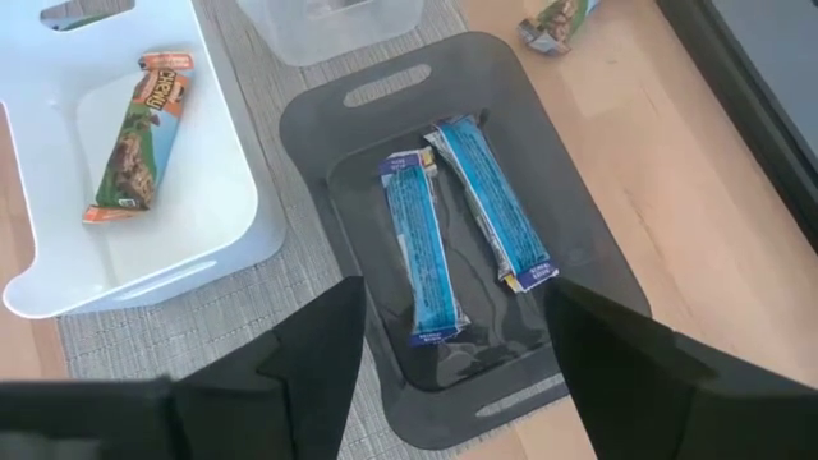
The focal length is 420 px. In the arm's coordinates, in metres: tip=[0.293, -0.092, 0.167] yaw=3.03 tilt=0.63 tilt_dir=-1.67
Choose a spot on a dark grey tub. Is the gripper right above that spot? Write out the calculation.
Dark grey tub: at (575, 242)
Spot straight below the gripper: (430, 323)
Gap right in the image ≈ 0.083 m
Gap up in the image ≈ 0.046 m
Image right, in the arm's axes = (cos(yaw), sin(yaw)) = (cos(3.03), sin(3.03)) = (-0.994, 0.111)
Image up, in the arm's axes = (-sin(yaw), cos(yaw)) = (-0.111, -0.994)
Move = gap right * image right + gap up * image up = 0.083 * (-0.994, 0.111) + 0.046 * (-0.111, -0.994) = (-0.088, -0.037) m
Goal = tip + move = (0.293, -0.092) + (-0.088, -0.037) = (0.205, -0.129) m
Distance to move = sqrt((-0.088)^2 + (-0.037)^2) = 0.095 m
Lined up (within 0.02 m)? 0.095 >= 0.02, so no
